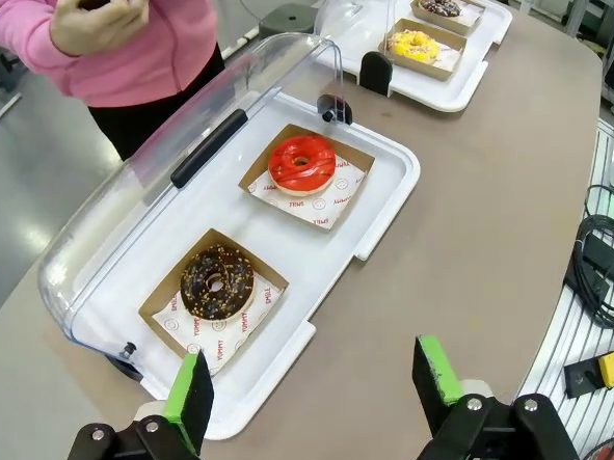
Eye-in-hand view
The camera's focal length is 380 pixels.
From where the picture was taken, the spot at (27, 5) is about 37.6 centimetres away.
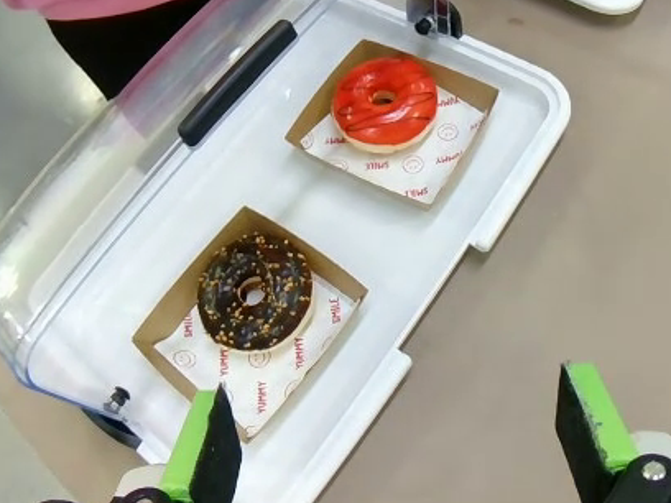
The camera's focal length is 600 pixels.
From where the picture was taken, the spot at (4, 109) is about 194.4 centimetres away.
